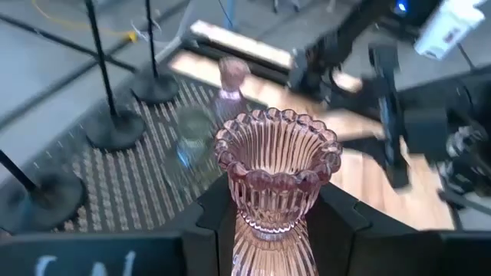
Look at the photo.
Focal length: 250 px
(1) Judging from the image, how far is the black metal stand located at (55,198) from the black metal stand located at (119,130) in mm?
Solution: 96 mm.
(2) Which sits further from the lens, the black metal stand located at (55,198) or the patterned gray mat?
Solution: The patterned gray mat.
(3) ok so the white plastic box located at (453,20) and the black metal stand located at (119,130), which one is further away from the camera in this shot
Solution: The white plastic box.
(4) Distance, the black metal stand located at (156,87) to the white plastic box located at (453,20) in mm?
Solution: 3653 mm.
